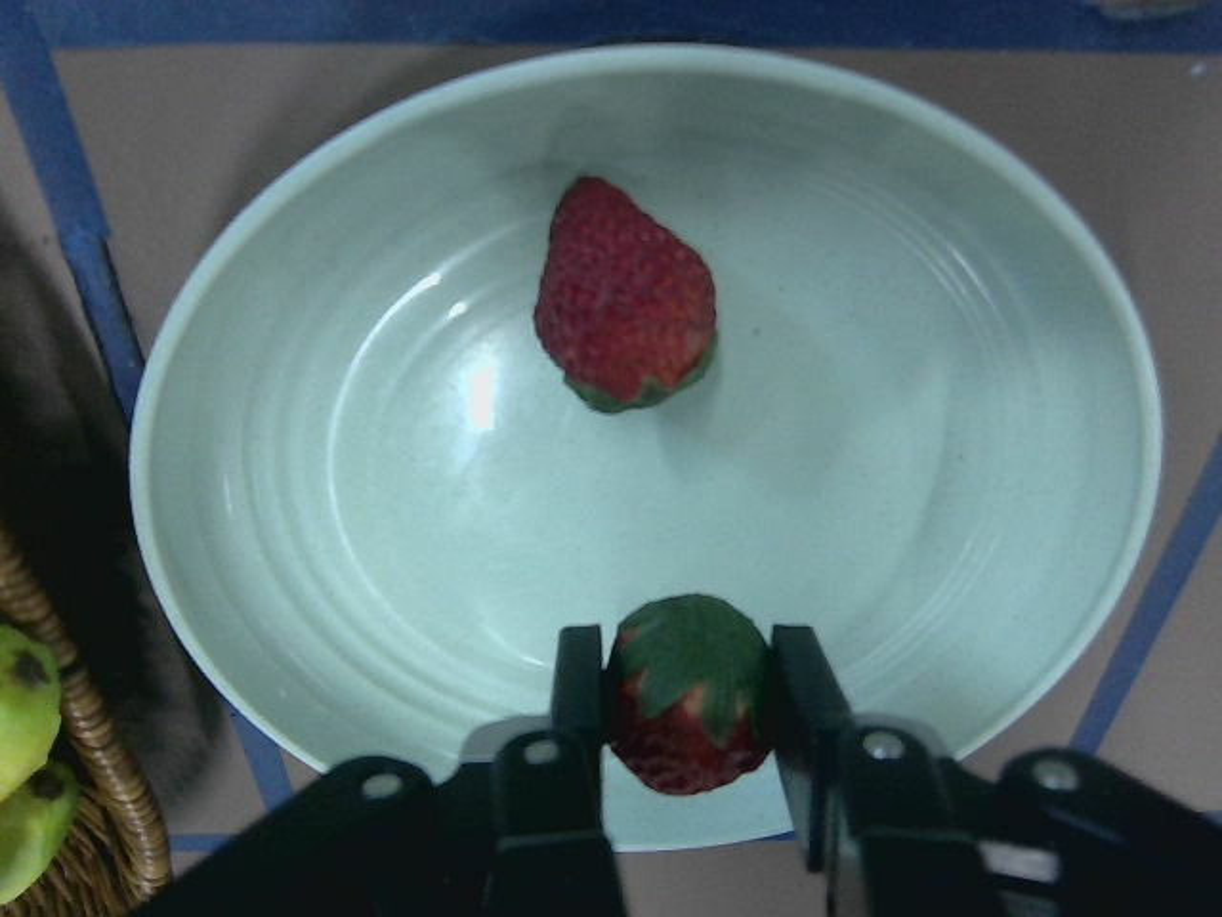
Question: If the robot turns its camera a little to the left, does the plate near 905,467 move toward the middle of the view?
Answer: no

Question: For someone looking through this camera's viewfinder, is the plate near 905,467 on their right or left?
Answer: right

